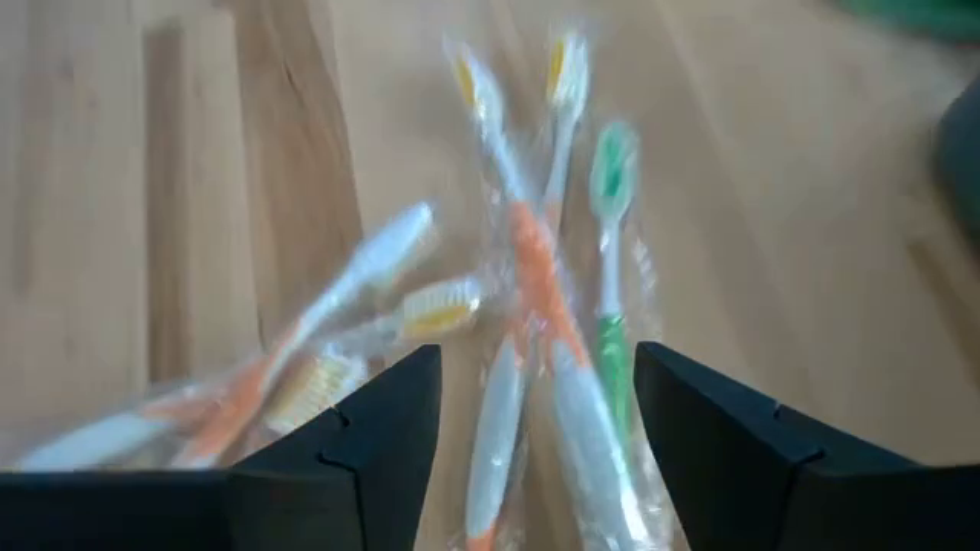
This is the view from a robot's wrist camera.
How far apart are the fingertips and the orange toothbrush seen at (533, 291)?
54 millimeters
